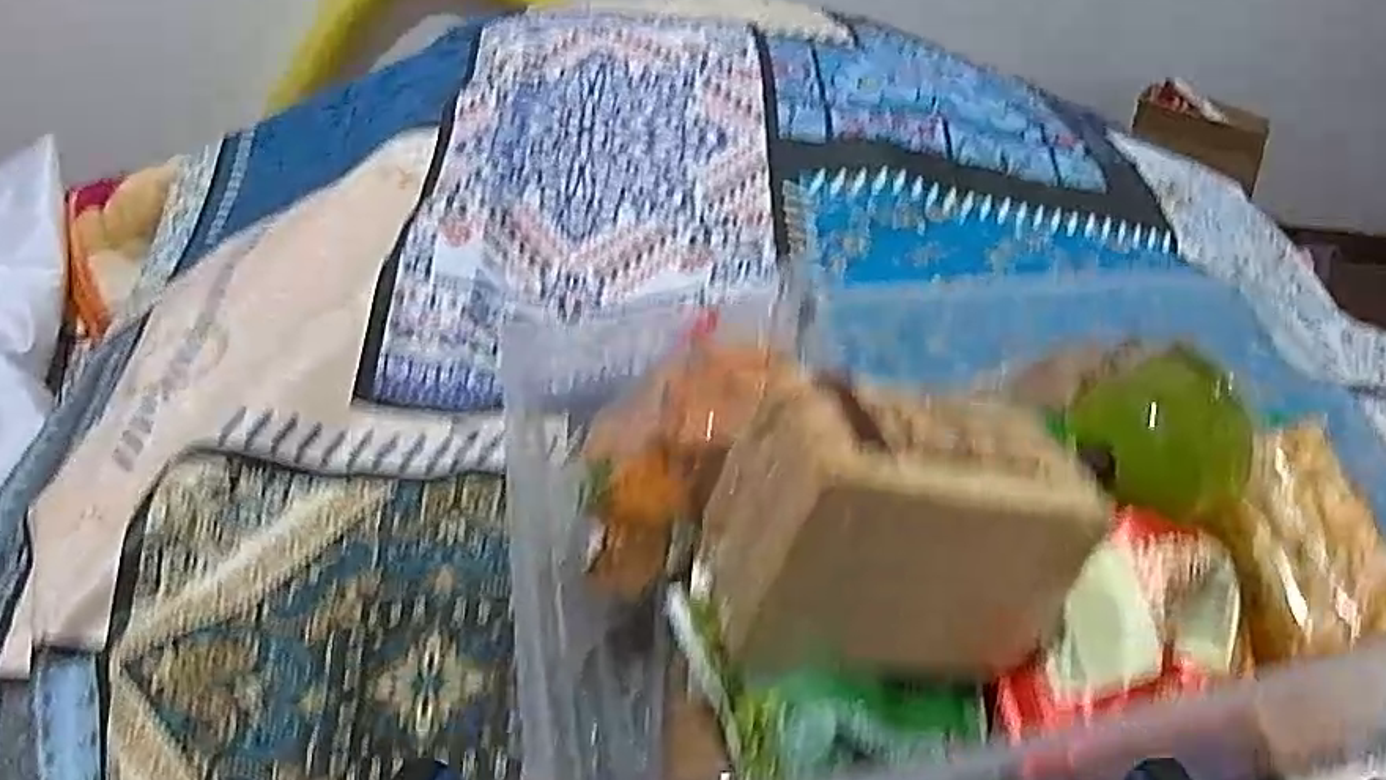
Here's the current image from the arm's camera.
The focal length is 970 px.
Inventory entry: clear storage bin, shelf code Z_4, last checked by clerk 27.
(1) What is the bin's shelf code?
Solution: The bin's shelf code is Z_4.
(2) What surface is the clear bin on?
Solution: The clear bin appears to be on a patchwork-patterned cloth in blues, creams and tans.
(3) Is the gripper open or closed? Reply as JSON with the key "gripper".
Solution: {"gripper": "open"}
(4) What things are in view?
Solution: There is a patchwork-patterned cloth, a clear bin holding a tan block, a round green object, a shiny golden packet and other colourful items, and a small brown box in the background.
(5) For a two-finger grasp, how wide is the tan box at (x=922, y=539)? Give it in cm. No need to be exact. Number only.
Solution: 8
(6) Which is the more faraway one, the tan box at (x=922, y=539) or the blue patterned quilt at (x=622, y=161)?
Solution: blue patterned quilt
